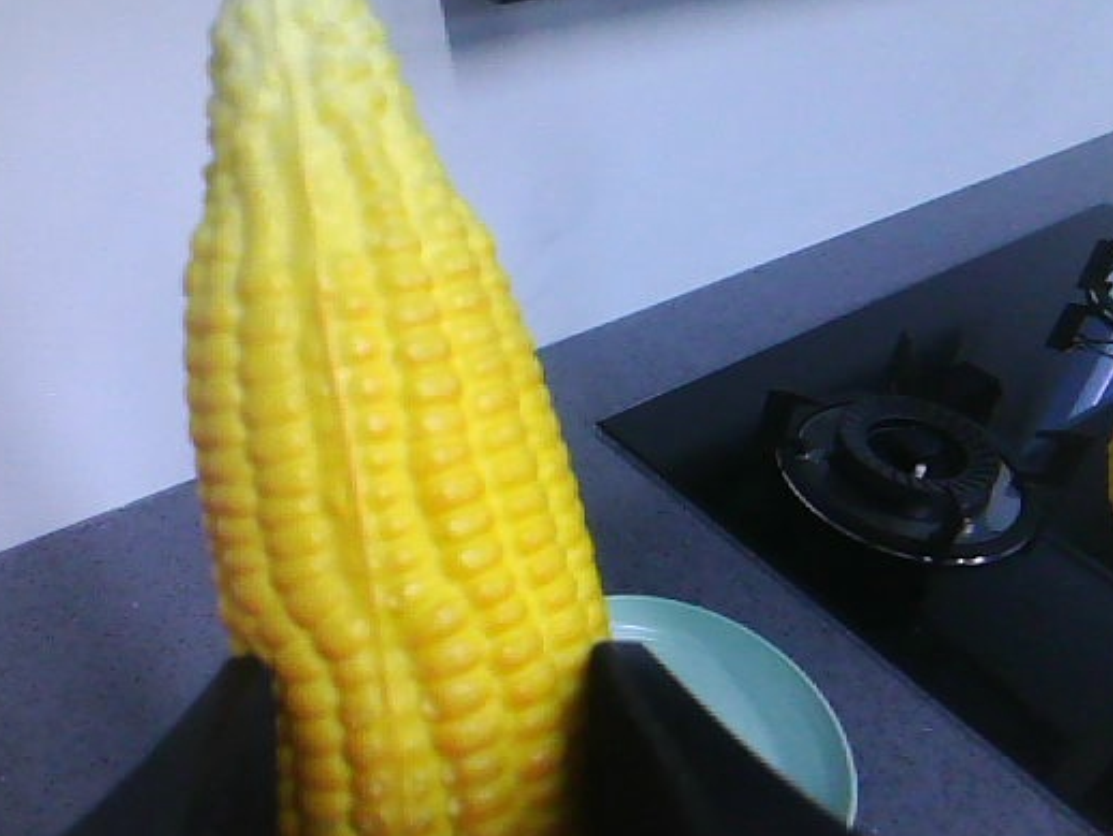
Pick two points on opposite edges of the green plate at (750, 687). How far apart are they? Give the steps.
Real span ≈ 14.5 cm
Endpoints: (639, 595), (854, 774)
Apparent span = √((854 − 639)² + (774 − 595)²) = 280 px
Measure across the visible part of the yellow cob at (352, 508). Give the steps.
Real span ≈ 4.1 cm
Endpoints: (209, 530), (572, 475)
Apparent span = √((572 − 209)² + (530 − 475)²) = 367 px
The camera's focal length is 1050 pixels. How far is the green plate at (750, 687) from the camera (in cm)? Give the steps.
Depth = focal length × real span / apparent span = 1050 × 14.5 / 280 = 54.4 cm
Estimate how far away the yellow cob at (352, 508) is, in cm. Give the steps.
Depth = focal length × real span / apparent span = 1050 × 4.1 / 367 = 11.7 cm
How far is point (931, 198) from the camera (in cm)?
104.5
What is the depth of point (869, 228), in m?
0.999
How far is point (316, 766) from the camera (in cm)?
11.0
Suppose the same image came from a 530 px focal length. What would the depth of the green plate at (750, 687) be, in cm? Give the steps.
Depth = focal length × real span / apparent span = 530 × 14.5 / 280 = 27.4 cm
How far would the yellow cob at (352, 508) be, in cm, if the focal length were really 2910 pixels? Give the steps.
Depth = focal length × real span / apparent span = 2910 × 4.1 / 367 = 32.5 cm
